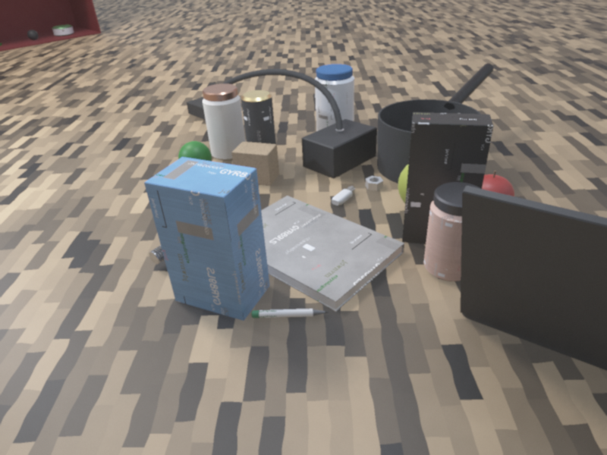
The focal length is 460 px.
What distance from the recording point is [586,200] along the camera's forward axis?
703mm

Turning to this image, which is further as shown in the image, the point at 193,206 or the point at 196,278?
the point at 196,278

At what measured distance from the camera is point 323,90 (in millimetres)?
847

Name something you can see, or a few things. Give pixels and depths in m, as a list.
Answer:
- jar (223,119): 0.837 m
- can (259,117): 0.785 m
- plug (343,196): 0.728 m

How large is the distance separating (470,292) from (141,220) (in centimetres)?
49.7

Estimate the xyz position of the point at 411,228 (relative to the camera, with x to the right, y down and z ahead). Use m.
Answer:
(0.145, 0.002, 0.619)

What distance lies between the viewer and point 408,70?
4.447 feet

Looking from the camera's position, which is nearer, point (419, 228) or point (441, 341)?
point (441, 341)

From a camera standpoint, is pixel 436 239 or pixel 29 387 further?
pixel 436 239

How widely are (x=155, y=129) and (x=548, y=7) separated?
2009 mm

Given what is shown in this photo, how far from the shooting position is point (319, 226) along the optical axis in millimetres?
650

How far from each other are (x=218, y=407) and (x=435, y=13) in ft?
7.221

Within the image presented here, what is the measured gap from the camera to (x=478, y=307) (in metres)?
0.478

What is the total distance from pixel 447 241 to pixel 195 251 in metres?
0.282

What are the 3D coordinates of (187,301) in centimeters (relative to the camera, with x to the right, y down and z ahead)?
(-13.8, 8.8, 54.6)

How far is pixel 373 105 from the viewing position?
43.81 inches

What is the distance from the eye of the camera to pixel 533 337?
0.465 metres

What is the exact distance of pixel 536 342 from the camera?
1.543 ft
